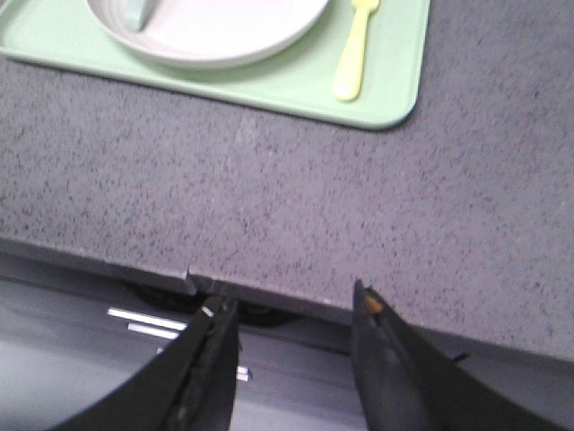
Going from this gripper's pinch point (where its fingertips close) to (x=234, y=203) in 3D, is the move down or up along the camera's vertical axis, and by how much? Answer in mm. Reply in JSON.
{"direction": "up", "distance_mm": 33}

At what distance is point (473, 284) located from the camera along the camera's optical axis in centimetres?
29.6

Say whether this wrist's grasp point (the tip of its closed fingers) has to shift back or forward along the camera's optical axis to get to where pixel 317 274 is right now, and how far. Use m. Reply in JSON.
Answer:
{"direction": "forward", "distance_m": 0.182}

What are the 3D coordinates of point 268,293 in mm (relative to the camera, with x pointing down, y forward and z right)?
(59, 297, -11)

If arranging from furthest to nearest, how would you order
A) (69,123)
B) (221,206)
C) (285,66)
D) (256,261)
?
(285,66) → (69,123) → (221,206) → (256,261)

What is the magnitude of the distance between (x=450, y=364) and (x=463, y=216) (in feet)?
0.858

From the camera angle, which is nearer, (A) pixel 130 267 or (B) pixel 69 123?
(A) pixel 130 267

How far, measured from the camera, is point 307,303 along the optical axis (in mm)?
297

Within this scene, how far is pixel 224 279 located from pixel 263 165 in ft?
0.310

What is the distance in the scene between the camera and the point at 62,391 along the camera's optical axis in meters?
1.031

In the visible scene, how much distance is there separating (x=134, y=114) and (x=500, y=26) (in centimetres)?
34.1

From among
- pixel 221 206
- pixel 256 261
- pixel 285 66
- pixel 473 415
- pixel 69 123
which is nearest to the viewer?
pixel 473 415

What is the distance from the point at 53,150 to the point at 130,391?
0.323m

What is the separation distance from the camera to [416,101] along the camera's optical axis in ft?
1.220

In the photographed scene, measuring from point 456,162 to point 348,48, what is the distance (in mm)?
139

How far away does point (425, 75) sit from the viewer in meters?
0.386

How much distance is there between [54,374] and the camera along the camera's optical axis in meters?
1.046

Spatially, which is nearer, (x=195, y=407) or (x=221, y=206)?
(x=195, y=407)

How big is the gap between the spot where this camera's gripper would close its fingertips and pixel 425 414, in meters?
0.056

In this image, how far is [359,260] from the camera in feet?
0.995

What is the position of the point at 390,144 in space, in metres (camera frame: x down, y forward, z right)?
(-0.048, 0.351, 0.084)

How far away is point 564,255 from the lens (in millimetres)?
306

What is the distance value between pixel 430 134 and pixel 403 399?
311 millimetres

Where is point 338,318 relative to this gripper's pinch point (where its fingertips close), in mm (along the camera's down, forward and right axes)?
(46, 188, 34)

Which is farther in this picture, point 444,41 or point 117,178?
point 444,41

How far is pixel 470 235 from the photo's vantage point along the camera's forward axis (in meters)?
0.313

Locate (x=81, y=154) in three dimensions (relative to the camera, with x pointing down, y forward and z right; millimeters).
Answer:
(-39, 344, -157)
